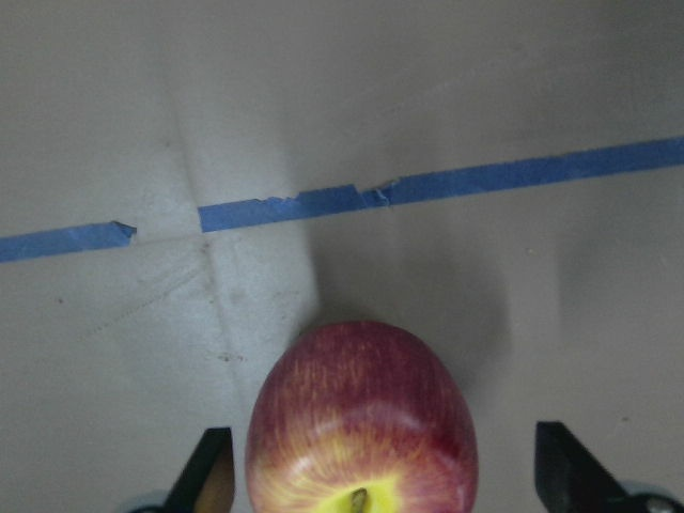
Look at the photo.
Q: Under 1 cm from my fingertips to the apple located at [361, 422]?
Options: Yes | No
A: No
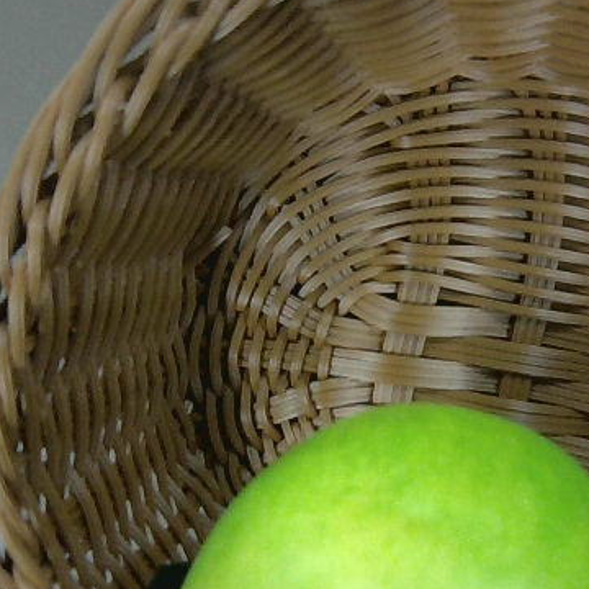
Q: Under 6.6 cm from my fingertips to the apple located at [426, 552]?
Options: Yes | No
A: Yes
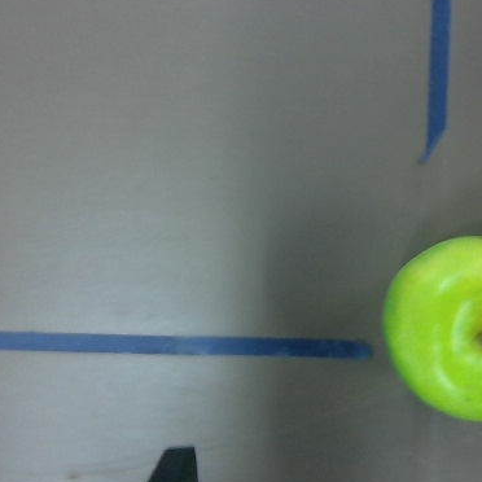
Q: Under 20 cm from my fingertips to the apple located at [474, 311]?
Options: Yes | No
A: Yes
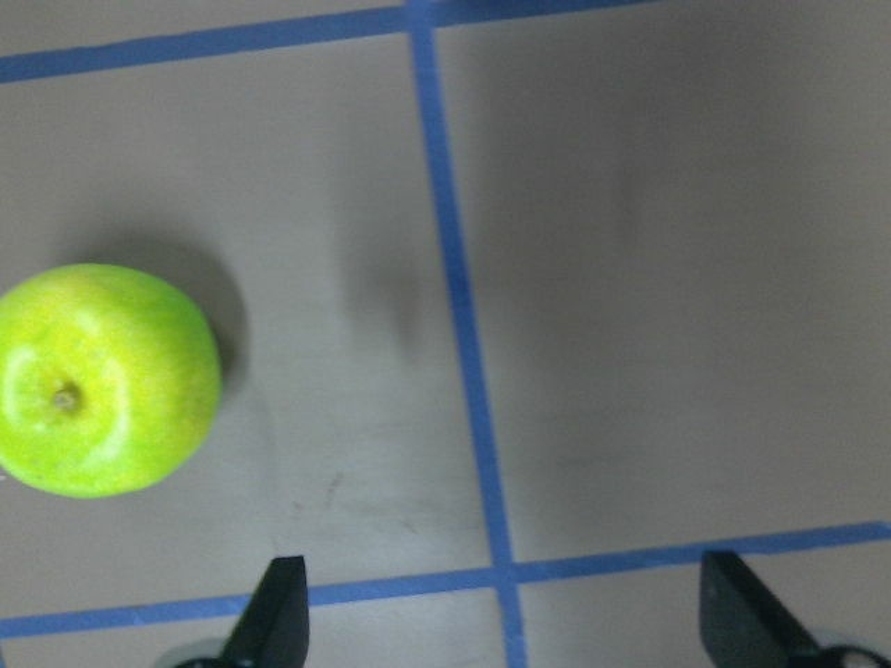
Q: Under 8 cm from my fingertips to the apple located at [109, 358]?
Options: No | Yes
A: No
